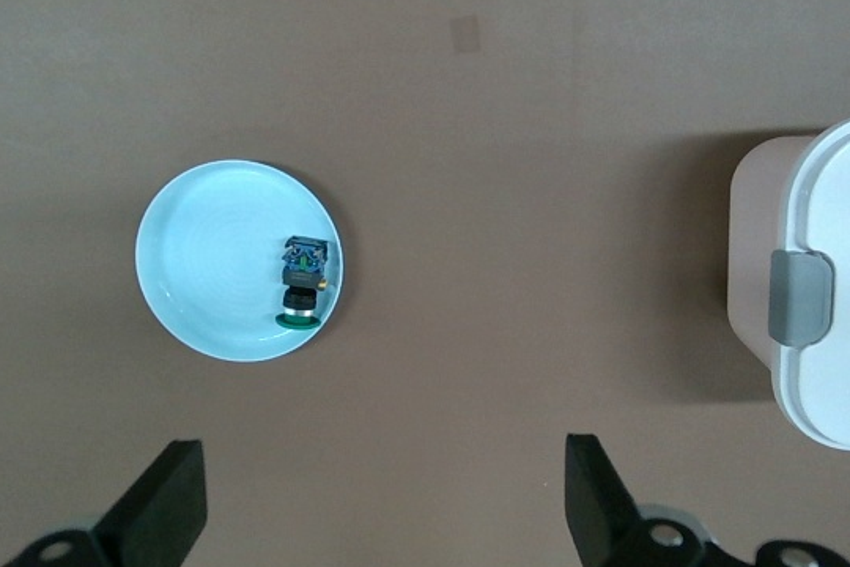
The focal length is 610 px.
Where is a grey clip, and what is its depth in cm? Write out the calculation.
Pixel: (800, 298)
Edges: (801, 251), (801, 348)
Size in the image = 348 - 251 = 97 px
Real size ≈ 6.6 cm
Depth = focal length · real size / size in the image = 610 · 6.6 / 97 = 41.5 cm
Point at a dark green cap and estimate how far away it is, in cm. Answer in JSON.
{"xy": [298, 322], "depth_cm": 54.0}
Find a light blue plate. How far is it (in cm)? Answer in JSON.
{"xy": [210, 257], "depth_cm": 55.6}
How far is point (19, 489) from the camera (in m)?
0.602
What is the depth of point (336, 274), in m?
0.548
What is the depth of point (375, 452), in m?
0.592
